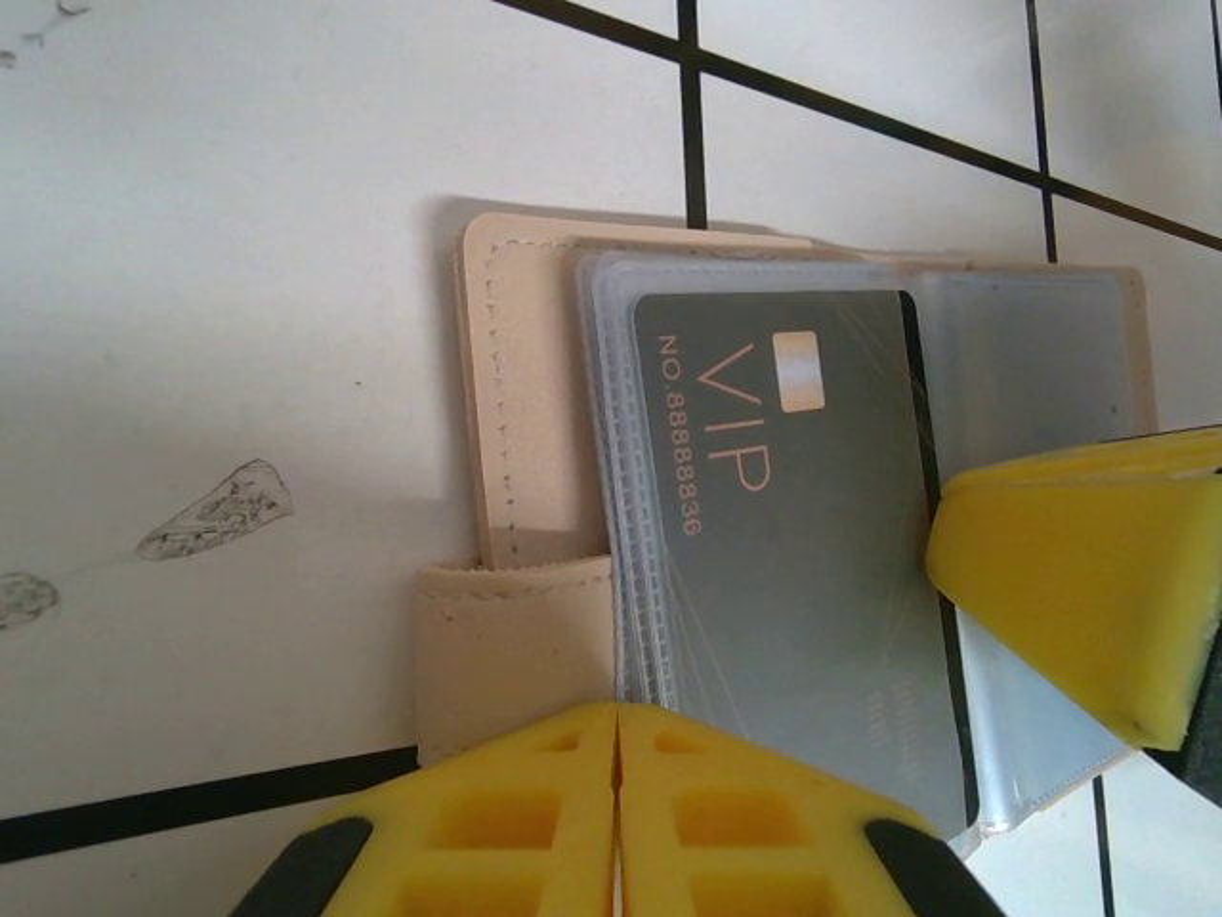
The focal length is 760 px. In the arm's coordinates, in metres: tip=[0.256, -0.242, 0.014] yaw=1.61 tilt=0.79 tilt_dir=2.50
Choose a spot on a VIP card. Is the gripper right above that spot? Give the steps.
VIP card: pixel (802, 575)
Spot straight below the gripper: (592, 728)
Offset right in the picture ≈ 0.026 m
Offset up in the picture ≈ 0.019 m
Picture right, in the arm's axes = (cos(yaw), sin(yaw)) = (cos(1.61), sin(1.61)) = (-0.039, 0.999)
Picture up, in the arm's axes = (-sin(yaw), cos(yaw)) = (-0.999, -0.039)
Move = offset right * picture right + offset up * picture up = 0.026 * (-0.039, 0.999) + 0.019 * (-0.999, -0.039) = (-0.020, 0.025) m
New position = tip + move = (0.256, -0.242) + (-0.020, 0.025) = (0.236, -0.217) m
Distance to move = sqrt((-0.020)^2 + 0.025^2) = 0.032 m
Lined up (within 0.02 m)? 0.032 >= 0.02, so no
